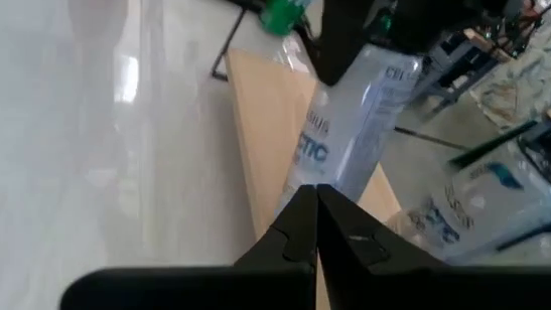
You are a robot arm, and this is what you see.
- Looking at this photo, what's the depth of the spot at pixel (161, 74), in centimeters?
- 37.8 centimeters
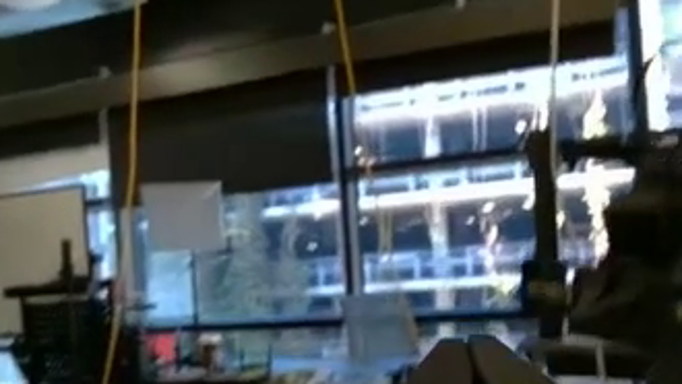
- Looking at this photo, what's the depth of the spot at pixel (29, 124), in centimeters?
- 427.5 centimeters
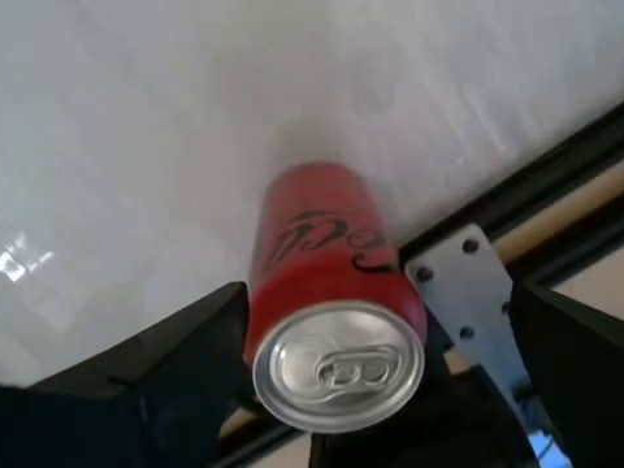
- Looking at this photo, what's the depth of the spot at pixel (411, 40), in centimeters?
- 20.3 centimeters
